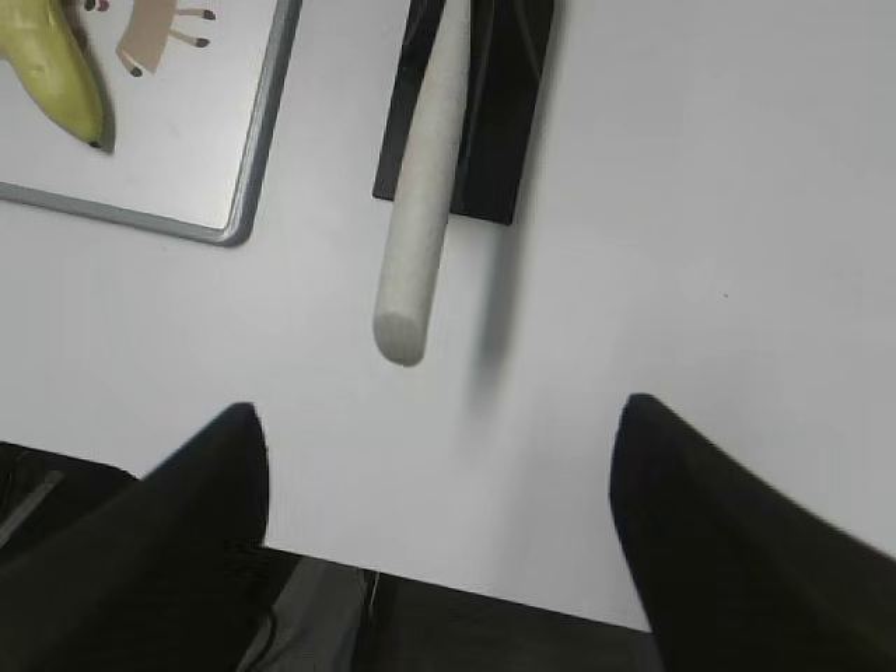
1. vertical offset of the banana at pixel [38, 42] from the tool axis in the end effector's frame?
Shift 5.2 centimeters up.
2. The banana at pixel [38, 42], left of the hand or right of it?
Confirmed: left.
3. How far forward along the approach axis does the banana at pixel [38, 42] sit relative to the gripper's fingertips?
Still 27.2 centimeters.
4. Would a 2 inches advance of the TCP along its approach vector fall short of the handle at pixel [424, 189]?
yes
